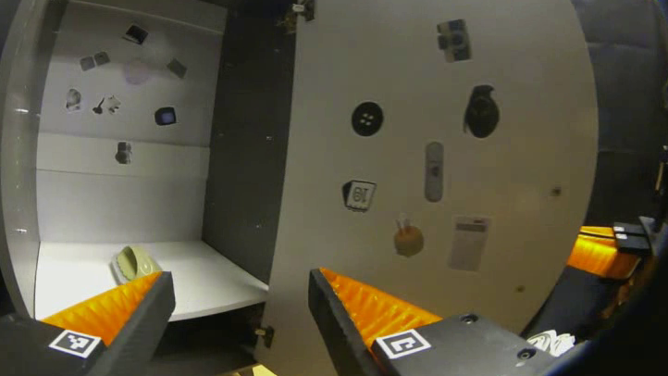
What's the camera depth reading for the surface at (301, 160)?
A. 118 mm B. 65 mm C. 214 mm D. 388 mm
D. 388 mm
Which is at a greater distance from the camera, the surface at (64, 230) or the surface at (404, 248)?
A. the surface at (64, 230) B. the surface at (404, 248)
A. the surface at (64, 230)
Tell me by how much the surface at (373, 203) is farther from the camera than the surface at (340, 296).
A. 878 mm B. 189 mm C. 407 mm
B. 189 mm
